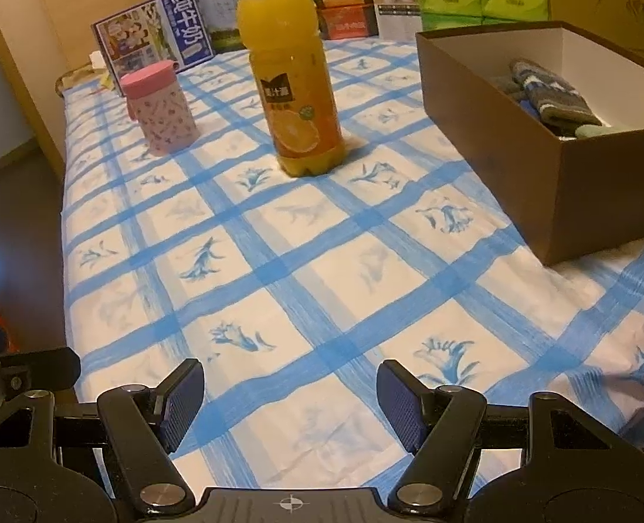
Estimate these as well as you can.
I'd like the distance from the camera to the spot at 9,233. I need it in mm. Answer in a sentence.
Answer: Looking through the camera, the spot at 9,233 is about 1865 mm away.
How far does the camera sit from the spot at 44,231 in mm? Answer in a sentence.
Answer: Looking through the camera, the spot at 44,231 is about 1782 mm away.
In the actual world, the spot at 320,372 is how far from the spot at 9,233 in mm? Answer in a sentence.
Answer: The straight-line distance between the spot at 320,372 and the spot at 9,233 is 2250 mm.
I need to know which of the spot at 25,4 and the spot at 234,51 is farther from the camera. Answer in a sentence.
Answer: Between the spot at 25,4 and the spot at 234,51, the more distant from the lens is the spot at 25,4.
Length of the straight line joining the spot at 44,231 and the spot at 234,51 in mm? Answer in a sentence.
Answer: A straight line from the spot at 44,231 to the spot at 234,51 would be 1345 mm long.
